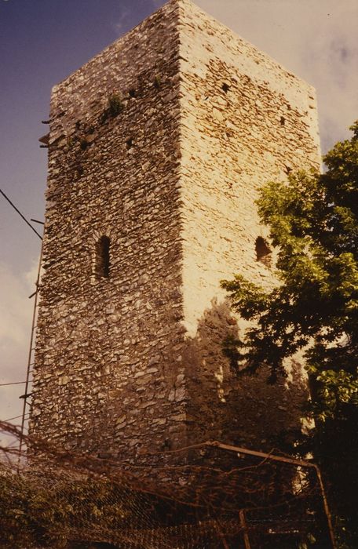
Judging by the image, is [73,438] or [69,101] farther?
[69,101]

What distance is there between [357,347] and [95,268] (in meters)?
5.01

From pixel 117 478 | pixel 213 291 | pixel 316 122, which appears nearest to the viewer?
pixel 117 478

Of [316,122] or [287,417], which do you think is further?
[316,122]

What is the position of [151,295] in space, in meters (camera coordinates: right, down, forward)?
(-0.45, 0.35, 8.64)

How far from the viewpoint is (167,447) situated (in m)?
7.50

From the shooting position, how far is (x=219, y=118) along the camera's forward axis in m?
10.2

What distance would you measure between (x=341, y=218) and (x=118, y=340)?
163 inches

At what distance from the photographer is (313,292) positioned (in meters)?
7.14

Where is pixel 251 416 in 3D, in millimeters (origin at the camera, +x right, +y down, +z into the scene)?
(1200, 2342, 8562)

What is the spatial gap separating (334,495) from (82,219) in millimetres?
6793

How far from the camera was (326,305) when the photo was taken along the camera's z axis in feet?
24.1

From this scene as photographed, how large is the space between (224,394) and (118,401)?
1.74 m

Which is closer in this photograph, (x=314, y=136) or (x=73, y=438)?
(x=73, y=438)

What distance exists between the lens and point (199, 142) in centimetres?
961

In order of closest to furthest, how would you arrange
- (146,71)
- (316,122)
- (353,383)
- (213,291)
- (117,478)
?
(117,478) < (353,383) < (213,291) < (146,71) < (316,122)

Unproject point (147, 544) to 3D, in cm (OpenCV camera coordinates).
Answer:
(-36, 308, 589)

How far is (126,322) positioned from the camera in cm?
888

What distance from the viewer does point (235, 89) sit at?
10781 mm

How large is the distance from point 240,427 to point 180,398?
1318 millimetres

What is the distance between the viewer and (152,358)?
8.26 meters

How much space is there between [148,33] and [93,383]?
710 cm

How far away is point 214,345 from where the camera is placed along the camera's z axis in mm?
8406
